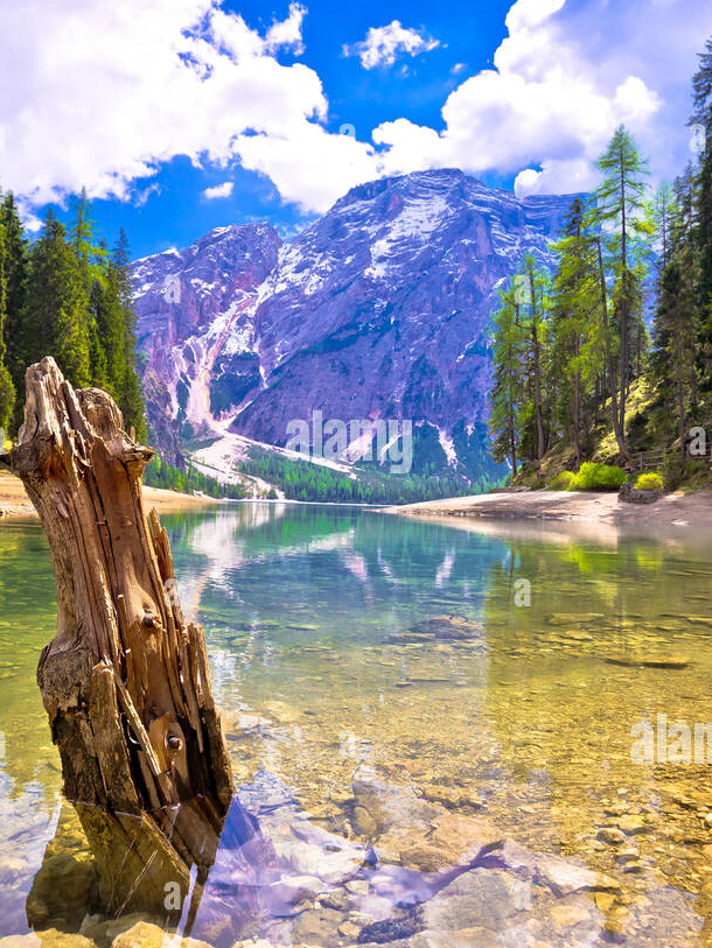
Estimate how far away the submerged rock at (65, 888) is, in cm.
272.1
